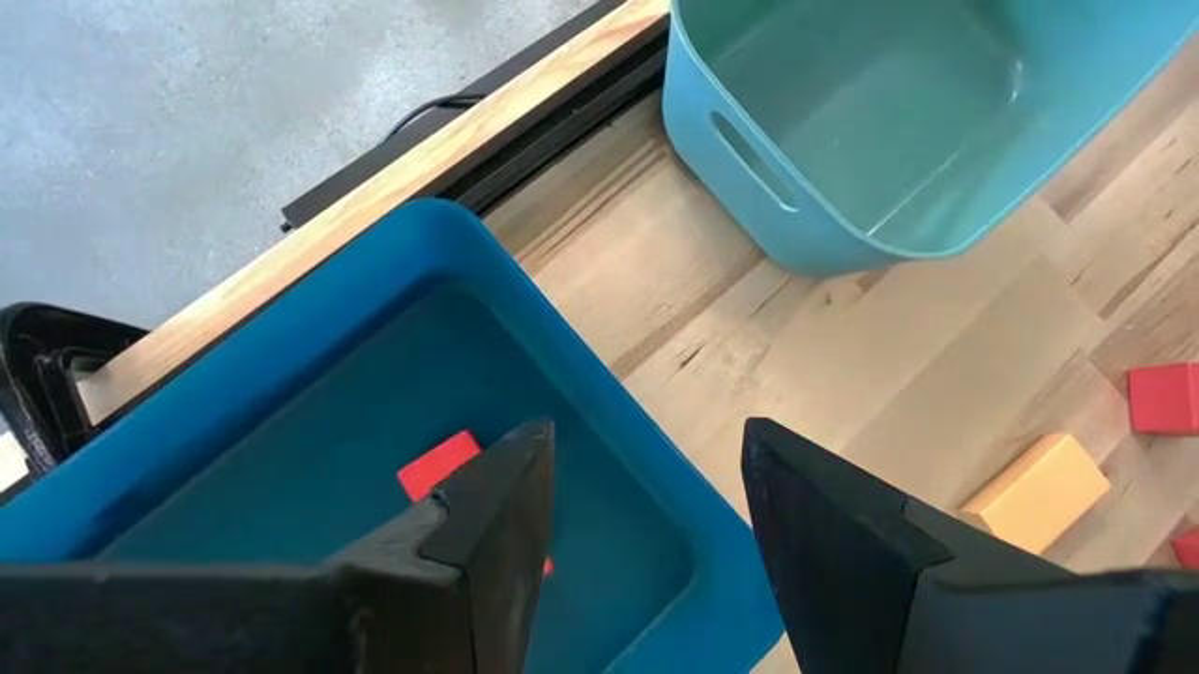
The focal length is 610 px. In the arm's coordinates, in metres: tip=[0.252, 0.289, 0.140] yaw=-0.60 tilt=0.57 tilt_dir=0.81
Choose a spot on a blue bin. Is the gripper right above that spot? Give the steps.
Blue bin: pixel (414, 347)
Going straight down, the gripper lands at: (593, 462)
Gap right in the image ≈ -0.076 m
Gap up in the image ≈ 0.047 m
Image right, in the arm's axes = (cos(yaw), sin(yaw)) = (cos(-0.60), sin(-0.60)) = (0.825, -0.565)
Image up, in the arm's axes = (-sin(yaw), cos(yaw)) = (0.565, 0.825)
Move = gap right · image right + gap up · image up = -0.076 · (0.825, -0.565) + 0.047 · (0.565, 0.825) = (-0.036, 0.082) m
Target = tip + move = (0.252, 0.289) + (-0.036, 0.082) = (0.216, 0.371) m
Length of the move = √((-0.036)² + 0.082²) = 0.090 m
Lined up (within 0.02 m)? 0.090 ≥ 0.02, so no
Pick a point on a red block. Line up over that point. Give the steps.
Red block: pixel (1164, 384)
Going straight down, the gripper lands at: (593, 462)
Gap right in the image ≈ 0.261 m
Gap up in the image ≈ 0.034 m
Image right, in the arm's axes = (cos(yaw), sin(yaw)) = (cos(-0.60), sin(-0.60)) = (0.825, -0.565)
Image up, in the arm's axes = (-sin(yaw), cos(yaw)) = (0.565, 0.825)
Move = gap right · image right + gap up · image up = 0.261 · (0.825, -0.565) + 0.034 · (0.565, 0.825) = (0.235, -0.119) m
Target = tip + move = (0.252, 0.289) + (0.235, -0.119) = (0.487, 0.170) m
Length of the move = √(0.235² + (-0.119)²) = 0.263 m
Already lined up (within 0.02 m)? 0.263 ≥ 0.02, so no
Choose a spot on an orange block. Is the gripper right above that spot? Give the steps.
Orange block: pixel (1051, 485)
Going straight down, the gripper lands at: (593, 462)
Gap right in the image ≈ 0.201 m
Gap up in the image ≈ -0.010 m
Image right, in the arm's axes = (cos(yaw), sin(yaw)) = (cos(-0.60), sin(-0.60)) = (0.825, -0.565)
Image up, in the arm's axes = (-sin(yaw), cos(yaw)) = (0.565, 0.825)
Move = gap right · image right + gap up · image up = 0.201 · (0.825, -0.565) + (-0.010) · (0.565, 0.825) = (0.160, -0.122) m
Target = tip + move = (0.252, 0.289) + (0.160, -0.122) = (0.412, 0.167) m
Length of the move = √(0.160² + (-0.122)²) = 0.201 m
Lined up (within 0.02 m)? 0.201 ≥ 0.02, so no
